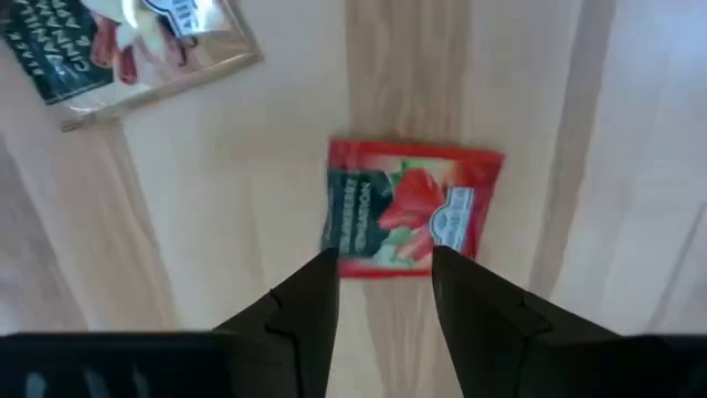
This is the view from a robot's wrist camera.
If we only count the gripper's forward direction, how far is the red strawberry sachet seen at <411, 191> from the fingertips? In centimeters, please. 5.2cm.
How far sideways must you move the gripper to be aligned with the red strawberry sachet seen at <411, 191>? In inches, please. Right by 0.5in.
